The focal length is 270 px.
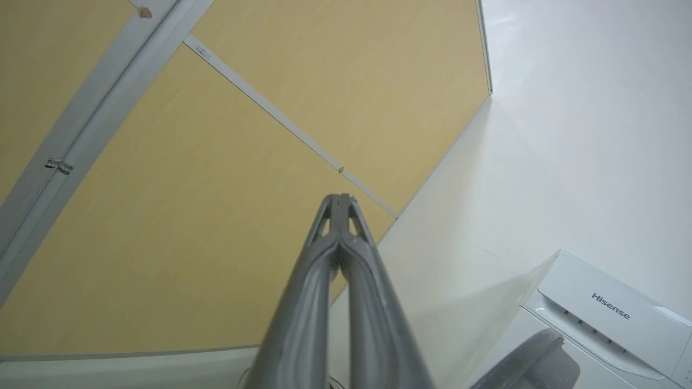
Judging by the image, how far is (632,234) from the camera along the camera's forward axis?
0.758 meters

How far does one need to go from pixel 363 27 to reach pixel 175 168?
1.669 ft

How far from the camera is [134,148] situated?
1.433 feet

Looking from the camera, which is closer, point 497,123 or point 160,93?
point 160,93

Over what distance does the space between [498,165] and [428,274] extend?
515mm

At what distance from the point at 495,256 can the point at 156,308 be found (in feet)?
3.400

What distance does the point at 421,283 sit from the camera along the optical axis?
1.019 meters

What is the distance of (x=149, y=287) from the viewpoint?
0.566m

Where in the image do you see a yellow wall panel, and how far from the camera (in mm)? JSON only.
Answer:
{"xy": [188, 215], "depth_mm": 549}

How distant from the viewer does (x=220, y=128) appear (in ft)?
1.665

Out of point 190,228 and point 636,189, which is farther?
point 636,189

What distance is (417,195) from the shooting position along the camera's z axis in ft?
3.807

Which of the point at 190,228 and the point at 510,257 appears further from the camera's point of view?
the point at 510,257

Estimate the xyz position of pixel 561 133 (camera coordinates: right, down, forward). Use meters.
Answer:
(0.825, -0.207, 0.976)

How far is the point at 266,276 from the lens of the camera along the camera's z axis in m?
0.779

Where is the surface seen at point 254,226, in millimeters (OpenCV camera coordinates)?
(-225, 97, 666)

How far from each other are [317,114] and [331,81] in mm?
82

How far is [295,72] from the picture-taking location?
552mm
